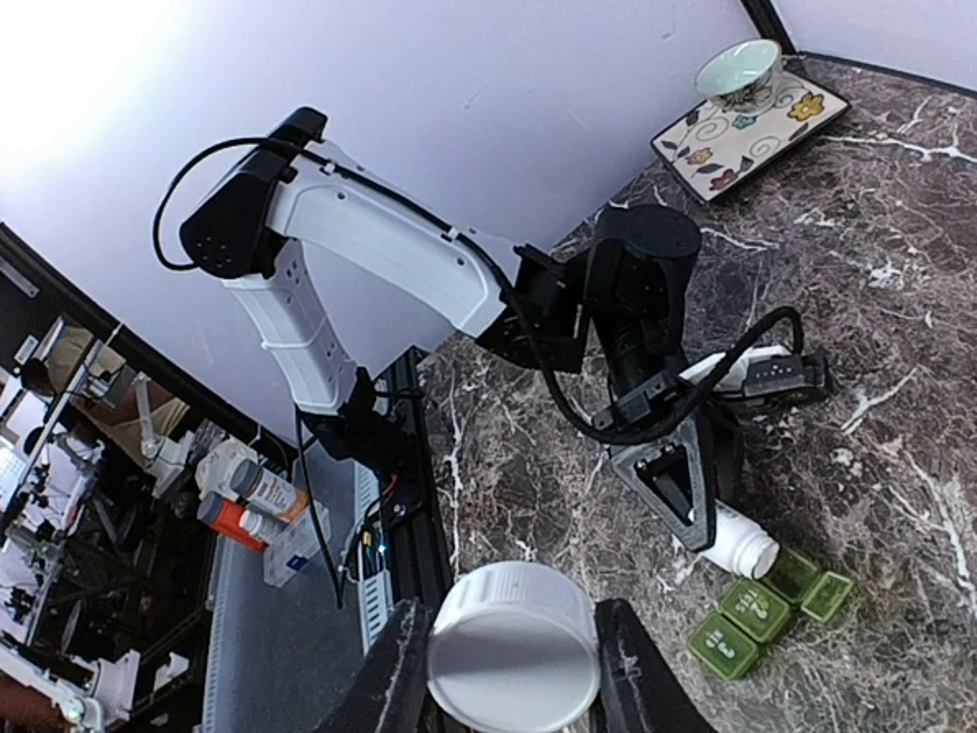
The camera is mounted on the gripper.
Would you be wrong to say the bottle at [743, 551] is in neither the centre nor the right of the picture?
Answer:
Yes.
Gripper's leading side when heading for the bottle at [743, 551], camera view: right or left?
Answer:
Right.
